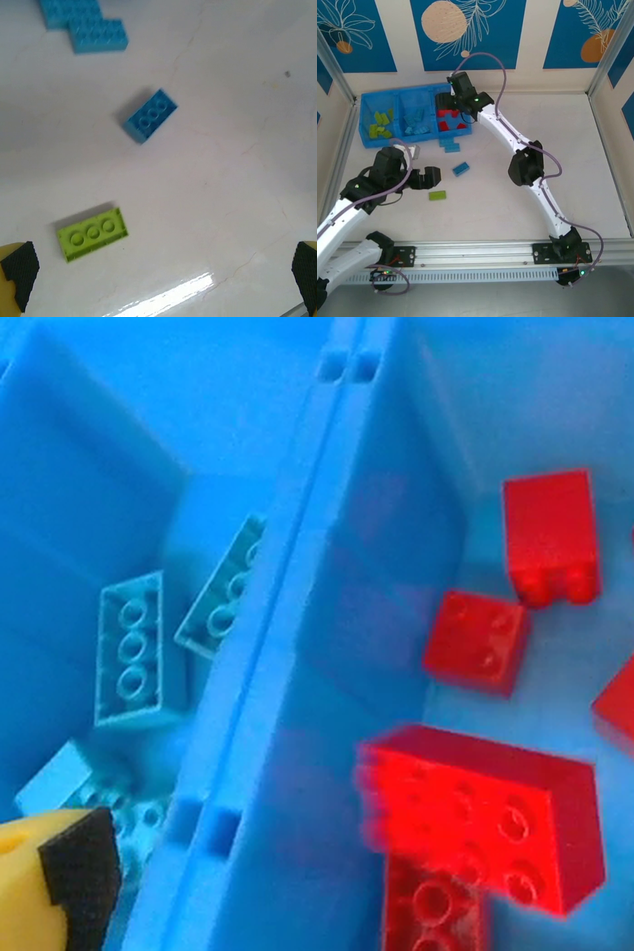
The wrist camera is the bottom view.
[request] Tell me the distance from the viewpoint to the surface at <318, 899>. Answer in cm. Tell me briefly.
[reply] In this image, the depth of the surface at <318, 899> is roughly 21.1 cm.
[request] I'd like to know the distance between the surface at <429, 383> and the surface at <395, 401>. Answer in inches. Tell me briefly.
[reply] The surface at <395, 401> lies at a distance from the surface at <429, 383> of about 1.0 in.
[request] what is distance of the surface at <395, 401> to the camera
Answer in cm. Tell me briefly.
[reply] From where the picture was taken, the surface at <395, 401> is about 21.4 cm away.
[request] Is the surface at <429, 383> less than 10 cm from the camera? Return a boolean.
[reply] false
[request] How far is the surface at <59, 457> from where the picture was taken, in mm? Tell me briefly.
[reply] In camera coordinates, the surface at <59, 457> has a depth of 297 mm.
